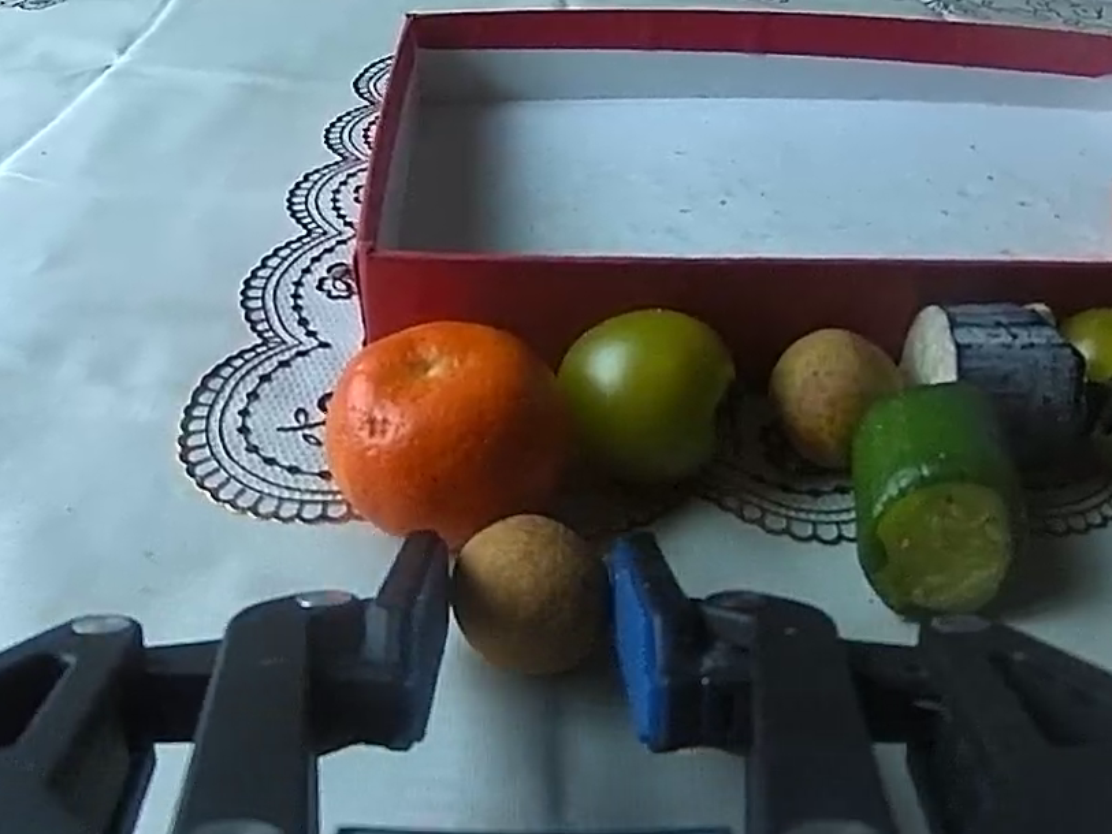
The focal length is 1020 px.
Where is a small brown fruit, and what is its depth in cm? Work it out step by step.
Location: (531, 592)
Opposite edges: (530, 514), (530, 674)
Span in pixels = 674 − 514 = 160 px
Physical span ≈ 2.5 cm
Distance from the camera = focal length × physical span / span in pixels = 1020 × 2.5 / 160 = 15.9 cm
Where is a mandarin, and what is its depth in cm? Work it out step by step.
Location: (446, 425)
Opposite edges: (335, 481), (556, 380)
Span in pixels = √((556 − 335)² + (481 − 380)²) = 243 px
Physical span ≈ 4.4 cm
Distance from the camera = focal length × physical span / span in pixels = 1020 × 4.4 / 243 = 18.5 cm
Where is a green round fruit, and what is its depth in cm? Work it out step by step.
Location: (644, 376)
Opposite edges: (626, 314), (684, 477)
Span in pixels = √((684 − 626)² + (477 − 314)²) = 173 px
Physical span ≈ 3.3 cm
Distance from the camera = focal length × physical span / span in pixels = 1020 × 3.3 / 173 = 19.5 cm
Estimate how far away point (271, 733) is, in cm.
7.6
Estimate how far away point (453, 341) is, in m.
0.188
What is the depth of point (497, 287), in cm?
20.8
